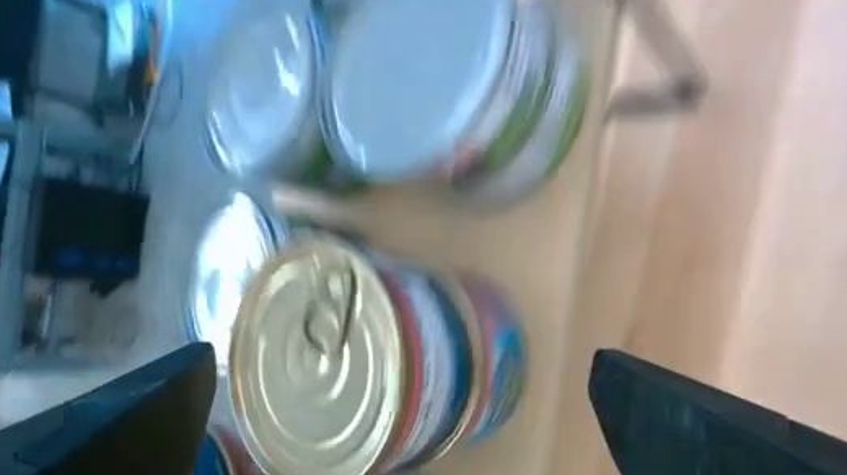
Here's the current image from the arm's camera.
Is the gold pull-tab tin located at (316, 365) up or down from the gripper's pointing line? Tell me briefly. Move the gripper down.
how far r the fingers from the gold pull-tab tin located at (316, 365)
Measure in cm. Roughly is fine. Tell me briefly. 7cm.
